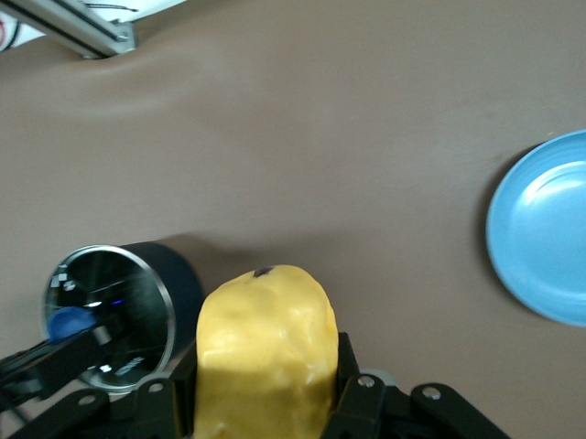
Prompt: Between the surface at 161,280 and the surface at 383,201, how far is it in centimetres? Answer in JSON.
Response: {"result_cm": 26.1}

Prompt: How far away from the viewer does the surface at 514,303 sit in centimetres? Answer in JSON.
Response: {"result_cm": 38.4}

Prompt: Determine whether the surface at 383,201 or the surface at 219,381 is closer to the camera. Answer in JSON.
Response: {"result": "surface at 219,381"}

